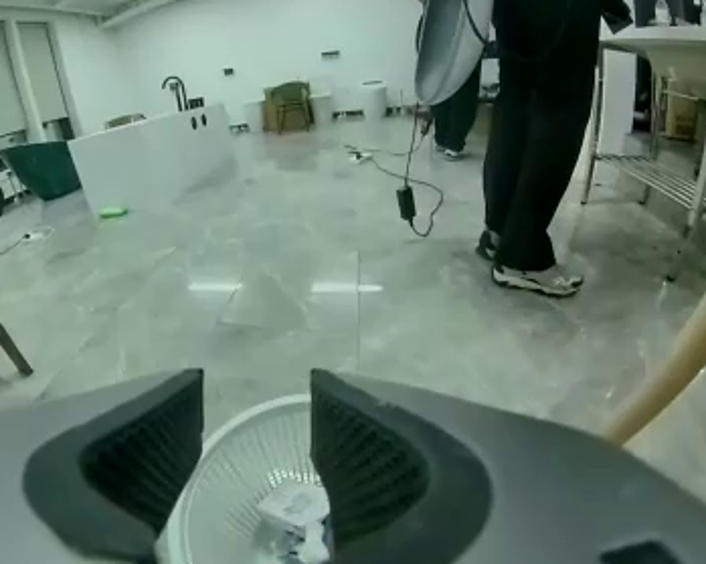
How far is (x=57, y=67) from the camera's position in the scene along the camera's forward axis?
2.429 meters

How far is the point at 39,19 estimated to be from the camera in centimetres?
176.7

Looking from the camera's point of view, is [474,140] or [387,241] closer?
[387,241]

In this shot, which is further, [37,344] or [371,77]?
[371,77]

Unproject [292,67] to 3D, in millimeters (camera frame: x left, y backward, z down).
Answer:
(778, -4041, -3359)

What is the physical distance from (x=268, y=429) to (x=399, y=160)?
2.109 m

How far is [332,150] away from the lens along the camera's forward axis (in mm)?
2538

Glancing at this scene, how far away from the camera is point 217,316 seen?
33.72 inches

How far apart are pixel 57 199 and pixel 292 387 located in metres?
3.237

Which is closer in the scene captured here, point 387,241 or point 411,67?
point 387,241

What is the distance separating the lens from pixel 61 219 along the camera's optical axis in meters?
1.571

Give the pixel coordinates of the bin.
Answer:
[219,512]

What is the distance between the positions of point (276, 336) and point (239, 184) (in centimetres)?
146.5

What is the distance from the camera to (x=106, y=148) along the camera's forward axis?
135.6cm

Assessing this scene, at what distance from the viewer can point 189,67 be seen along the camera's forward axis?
381.4cm

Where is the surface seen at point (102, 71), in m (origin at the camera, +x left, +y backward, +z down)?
(4.041, -3.192, -3.534)

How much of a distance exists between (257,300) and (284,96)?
3760mm

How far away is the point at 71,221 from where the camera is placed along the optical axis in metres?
1.522
